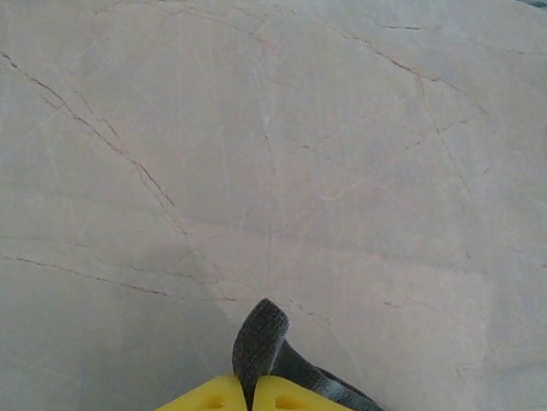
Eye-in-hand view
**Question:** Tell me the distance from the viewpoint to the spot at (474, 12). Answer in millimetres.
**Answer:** 201 millimetres

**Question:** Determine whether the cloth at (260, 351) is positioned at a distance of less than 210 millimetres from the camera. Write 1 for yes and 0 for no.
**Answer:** 1

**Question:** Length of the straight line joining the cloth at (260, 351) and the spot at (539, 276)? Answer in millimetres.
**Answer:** 139 millimetres

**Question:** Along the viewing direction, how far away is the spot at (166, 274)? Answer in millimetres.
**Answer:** 159 millimetres

